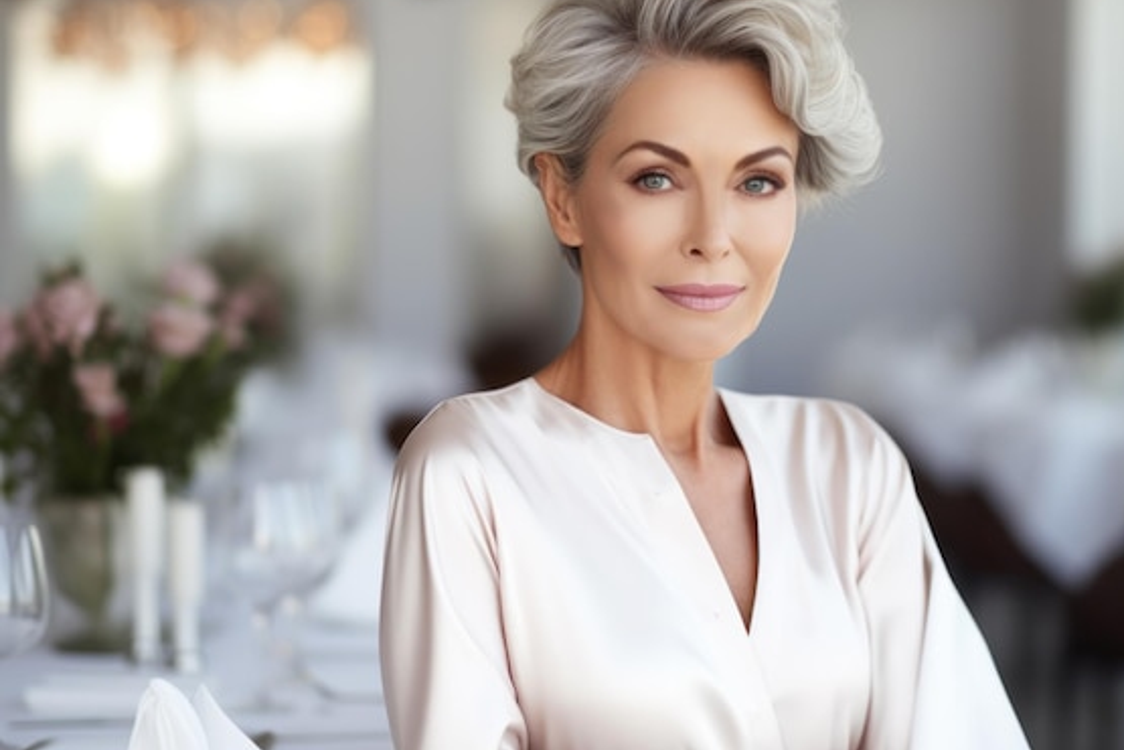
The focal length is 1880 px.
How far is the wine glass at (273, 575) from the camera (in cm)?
246.1
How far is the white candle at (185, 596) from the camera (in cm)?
266.0
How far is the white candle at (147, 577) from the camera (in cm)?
269.7
